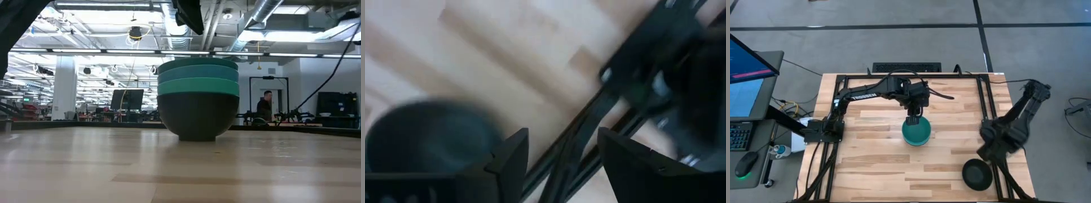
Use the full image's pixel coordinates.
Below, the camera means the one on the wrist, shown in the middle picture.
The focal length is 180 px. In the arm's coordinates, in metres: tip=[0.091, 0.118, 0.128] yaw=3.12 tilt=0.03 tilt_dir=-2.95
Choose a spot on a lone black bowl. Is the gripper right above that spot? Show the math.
Lone black bowl: pixel (427, 140)
Where the gripper would land: (550, 78)
Offset right in the picture ≈ -0.164 m
Offset up in the picture ≈ -0.076 m
Picture right, in the arm's axes = (cos(yaw), sin(yaw)) = (cos(3.12), sin(3.12)) = (-1.000, 0.022)
Picture up, in the arm's axes = (-sin(yaw), cos(yaw)) = (-0.022, -1.000)
Move = offset right * picture right + offset up * picture up = -0.164 * (-1.000, 0.022) + (-0.076) * (-0.022, -1.000) = (0.166, 0.072) m
Goal = tip + move = (0.091, 0.118) + (0.166, 0.072) = (0.257, 0.190) m
Length of the move = sqrt(0.166^2 + 0.072^2) = 0.181 m
Lined up (within 0.02 m)? 0.181 >= 0.02, so no
